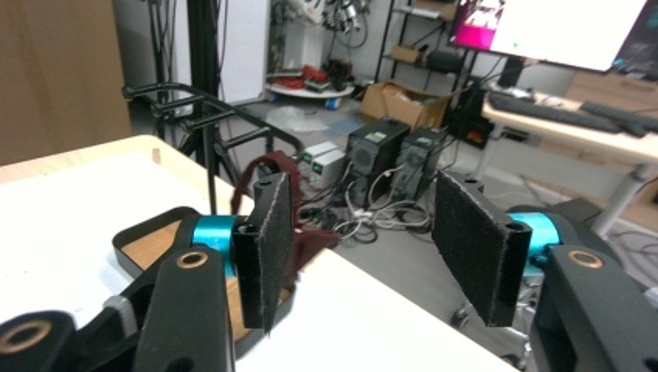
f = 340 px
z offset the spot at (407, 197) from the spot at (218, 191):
121 cm
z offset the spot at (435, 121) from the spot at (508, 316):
251 cm
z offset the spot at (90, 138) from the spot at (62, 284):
139 cm
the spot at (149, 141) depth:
66 cm
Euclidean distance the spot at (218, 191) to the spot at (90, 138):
162 cm
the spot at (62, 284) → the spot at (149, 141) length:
38 cm
